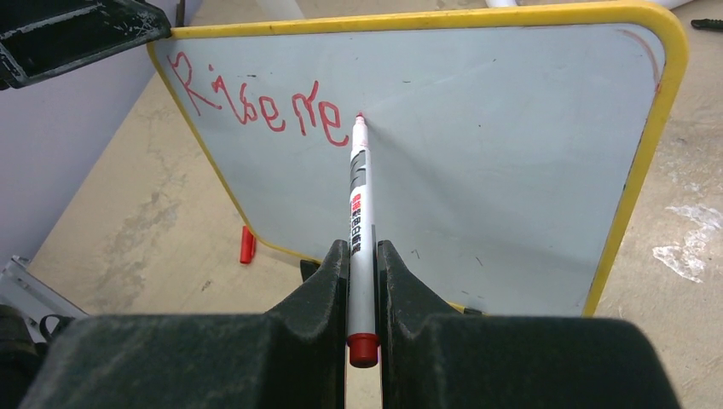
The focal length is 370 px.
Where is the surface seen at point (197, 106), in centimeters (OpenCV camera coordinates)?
(-12.3, -7.4, 26.6)

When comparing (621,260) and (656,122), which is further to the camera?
(621,260)

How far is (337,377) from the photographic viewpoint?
0.278 feet

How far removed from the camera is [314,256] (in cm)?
34.0

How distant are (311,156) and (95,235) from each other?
0.45 m

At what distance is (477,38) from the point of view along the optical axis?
0.15 m

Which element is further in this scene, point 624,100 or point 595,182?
point 595,182

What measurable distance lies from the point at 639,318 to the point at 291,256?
0.985 feet

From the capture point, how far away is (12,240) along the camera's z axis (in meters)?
0.55

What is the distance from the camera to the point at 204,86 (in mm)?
247

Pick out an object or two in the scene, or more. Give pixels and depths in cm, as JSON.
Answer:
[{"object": "marker", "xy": [360, 182], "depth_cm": 16.1}, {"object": "red cap", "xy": [246, 244], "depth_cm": 40.0}]

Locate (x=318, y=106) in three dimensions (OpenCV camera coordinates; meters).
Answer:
(-0.029, -0.059, 0.213)

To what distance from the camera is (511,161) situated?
0.18 m

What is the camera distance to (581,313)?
226 mm

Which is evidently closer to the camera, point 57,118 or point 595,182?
point 595,182

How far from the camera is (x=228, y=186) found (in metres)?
0.32

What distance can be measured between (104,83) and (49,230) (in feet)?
0.82

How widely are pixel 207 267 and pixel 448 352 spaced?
1.414 ft
